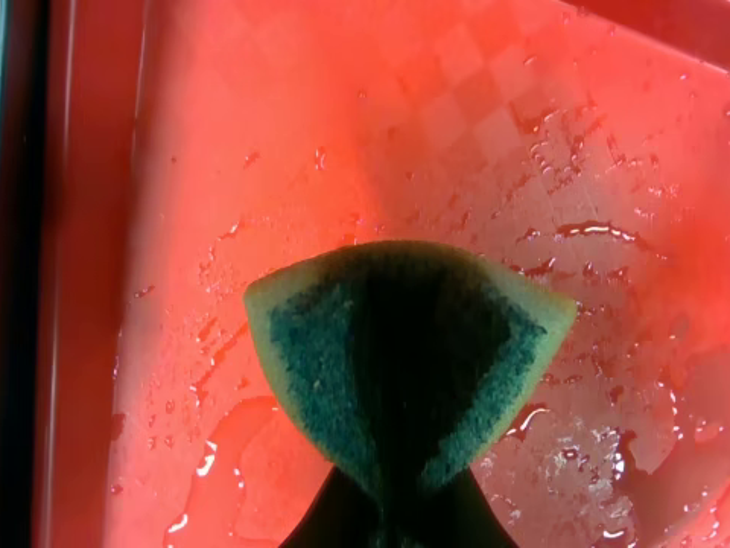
point (437, 241) depth estimate ... 144 mm
green sponge (x, y) ... (411, 358)
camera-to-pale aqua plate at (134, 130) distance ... Not found
